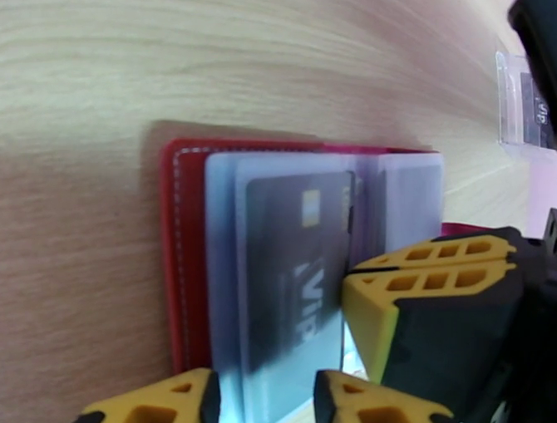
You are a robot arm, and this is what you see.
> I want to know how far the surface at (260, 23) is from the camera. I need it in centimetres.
9.7 centimetres
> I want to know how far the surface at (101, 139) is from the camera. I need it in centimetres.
7.2 centimetres
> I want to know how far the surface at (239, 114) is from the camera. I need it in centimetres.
9.7 centimetres
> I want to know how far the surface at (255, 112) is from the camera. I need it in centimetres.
10.0 centimetres
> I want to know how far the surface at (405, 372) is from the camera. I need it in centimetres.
9.5 centimetres
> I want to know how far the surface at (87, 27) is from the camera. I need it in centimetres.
6.5 centimetres
